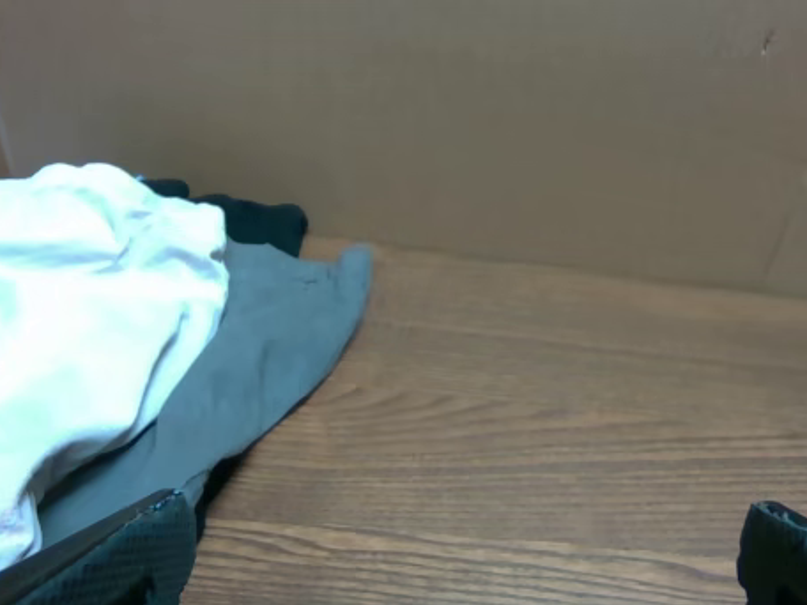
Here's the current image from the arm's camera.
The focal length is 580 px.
(1) Check the distance from my fingertips to the beige shorts located at (27, 336). I need it in centimeters. A rough figure will do.
Solution: From the fingertips, the distance to the beige shorts located at (27, 336) comes to 31 centimeters.
(2) how much left or right till im lined up with the gray shorts located at (257, 354)
I need it in centimeters. A rough figure will do.
Solution: The arm's lateral step to align the jaws with the gray shorts located at (257, 354) is 13 centimeters to the left.
(3) How far should I advance the hand so its fingertips are level with the gray shorts located at (257, 354)? I need it in centimeters. A rough figure will do.
Solution: Projected onto the approach axis, the distance from the fingertips to the gray shorts located at (257, 354) comes to 24 centimeters.
